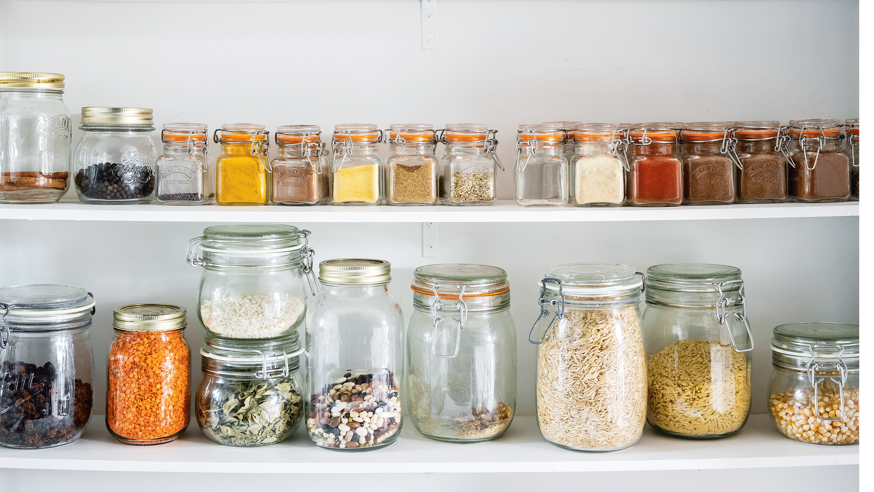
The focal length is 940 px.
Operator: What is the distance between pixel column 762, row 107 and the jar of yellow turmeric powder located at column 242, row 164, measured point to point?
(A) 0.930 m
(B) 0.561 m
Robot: B
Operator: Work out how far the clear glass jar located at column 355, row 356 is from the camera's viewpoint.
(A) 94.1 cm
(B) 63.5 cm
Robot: A
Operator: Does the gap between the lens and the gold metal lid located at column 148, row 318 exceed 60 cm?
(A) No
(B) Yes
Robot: B
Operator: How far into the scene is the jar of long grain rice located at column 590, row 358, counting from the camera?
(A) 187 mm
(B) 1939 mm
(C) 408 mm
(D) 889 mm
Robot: D
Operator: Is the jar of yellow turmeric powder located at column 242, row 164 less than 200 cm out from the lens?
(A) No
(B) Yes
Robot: B
